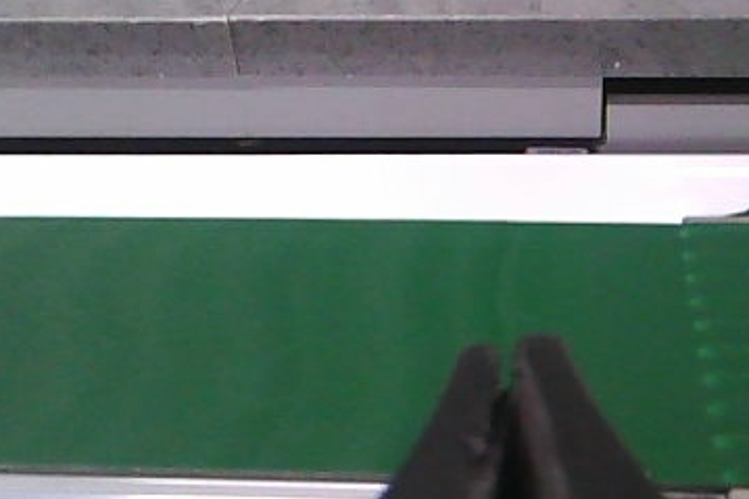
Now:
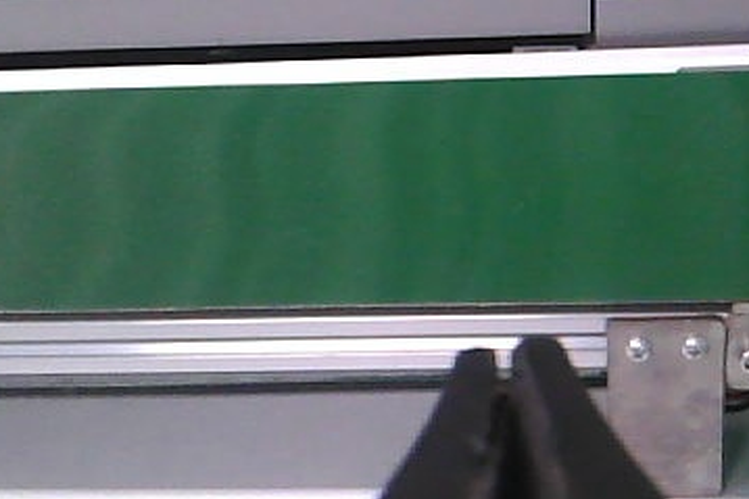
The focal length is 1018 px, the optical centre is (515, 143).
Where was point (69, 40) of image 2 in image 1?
[105, 129]
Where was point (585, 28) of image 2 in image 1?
[596, 132]
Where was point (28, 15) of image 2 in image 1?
[67, 106]
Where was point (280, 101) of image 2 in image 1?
[312, 236]
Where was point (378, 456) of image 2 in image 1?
out of view
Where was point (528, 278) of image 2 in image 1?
hidden
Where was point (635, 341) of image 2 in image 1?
out of view
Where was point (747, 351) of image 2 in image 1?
out of view
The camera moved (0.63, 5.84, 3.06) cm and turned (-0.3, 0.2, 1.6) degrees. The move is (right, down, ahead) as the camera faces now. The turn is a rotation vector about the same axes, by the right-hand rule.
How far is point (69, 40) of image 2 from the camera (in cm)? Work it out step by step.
Match in image 1: (105, 129)
Lens distortion: small
With the camera's turn undone = (105, 129) rotated by (0.3, -0.2, -1.6) degrees = (101, 135)
Parallax in y = 135 − 40 = 95 px
Pixels from centre = 135 − 143 = -8 px
Depth = (focal length × move down − pixels from centre × move ahead) / parallax = (1018 × 5.84 − (-8) × 3.06) / 95 = (5945.12 − (-24.48)) / 95 = 5969.6 / 95 = 62.8 cm
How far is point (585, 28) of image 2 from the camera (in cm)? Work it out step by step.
Match in image 1: (596, 132)
Lens distortion: small
With the camera's turn undone = (596, 132) rotated by (0.3, -0.2, -1.6) degrees = (592, 124)
Parallax in y = 124 − 28 = 96 px
Pixels from centre = 124 − 143 = -19 px
Depth = (focal length × move down − pixels from centre × move ahead) / parallax = (1018 × 5.84 − (-19) × 3.06) / 96 = (5945.12 − (-58.14)) / 96 = 6003.26 / 96 = 62.5 cm
